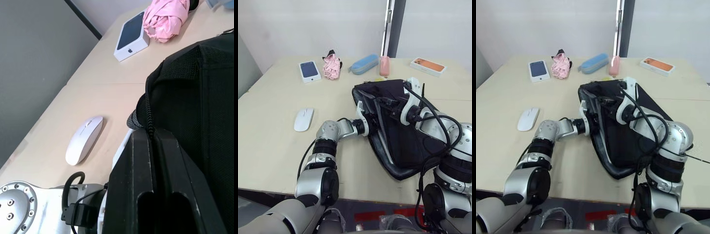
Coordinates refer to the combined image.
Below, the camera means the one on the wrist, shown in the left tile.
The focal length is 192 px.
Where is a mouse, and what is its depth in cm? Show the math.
Pixel: (84, 140)
Endpoints: (68, 164), (97, 116)
Apparent size = √((97 − 68)² + (164 − 116)²) = 56 px
Real size ≈ 10.9 cm
Distance = focal length × real size ÷ apparent size = 192 × 10.9 ÷ 56 = 37.4 cm
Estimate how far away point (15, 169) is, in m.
0.539
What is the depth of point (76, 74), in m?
0.696
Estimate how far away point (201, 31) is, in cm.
36.5
